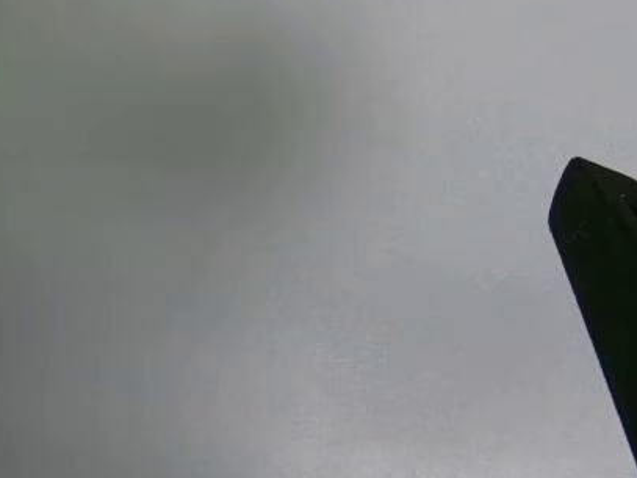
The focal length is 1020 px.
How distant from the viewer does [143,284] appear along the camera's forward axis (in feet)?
0.796

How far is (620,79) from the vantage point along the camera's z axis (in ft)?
0.825

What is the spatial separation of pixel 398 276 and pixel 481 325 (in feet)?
0.072

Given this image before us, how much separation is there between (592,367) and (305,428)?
2.62 inches

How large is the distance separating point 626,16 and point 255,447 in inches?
5.11

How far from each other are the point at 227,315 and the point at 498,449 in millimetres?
70

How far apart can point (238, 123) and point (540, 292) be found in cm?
7.9

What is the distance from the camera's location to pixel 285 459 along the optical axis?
0.813 ft

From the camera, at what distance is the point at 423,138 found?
0.812 ft

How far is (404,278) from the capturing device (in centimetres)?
24.9

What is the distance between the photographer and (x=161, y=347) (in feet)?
0.799

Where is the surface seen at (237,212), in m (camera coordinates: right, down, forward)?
(-0.020, -0.006, 0.244)

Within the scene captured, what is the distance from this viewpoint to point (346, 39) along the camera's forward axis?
0.245 m

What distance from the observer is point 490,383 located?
0.252 meters

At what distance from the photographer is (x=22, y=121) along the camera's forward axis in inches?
9.35

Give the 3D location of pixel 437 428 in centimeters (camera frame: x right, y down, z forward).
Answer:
(2.6, 4.4, 25.1)

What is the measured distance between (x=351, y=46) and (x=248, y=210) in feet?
0.148

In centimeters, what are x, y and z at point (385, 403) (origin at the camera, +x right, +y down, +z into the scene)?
(1.4, 3.9, 25.0)
